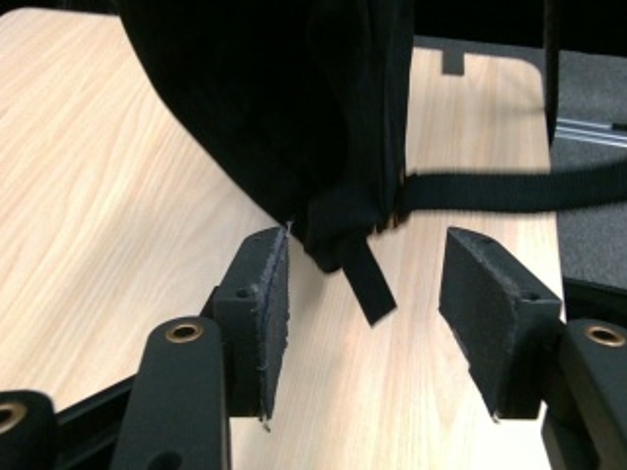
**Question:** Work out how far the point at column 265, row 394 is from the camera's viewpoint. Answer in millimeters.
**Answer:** Close to 80mm.

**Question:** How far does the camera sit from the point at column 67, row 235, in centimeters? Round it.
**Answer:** 32cm.

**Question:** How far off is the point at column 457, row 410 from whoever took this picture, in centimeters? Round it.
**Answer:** Close to 23cm.

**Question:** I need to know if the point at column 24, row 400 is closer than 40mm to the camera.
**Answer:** No.

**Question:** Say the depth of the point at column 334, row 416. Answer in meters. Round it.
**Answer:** 0.24m from the camera.

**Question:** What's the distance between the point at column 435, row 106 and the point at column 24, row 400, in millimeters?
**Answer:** They're about 386mm apart.

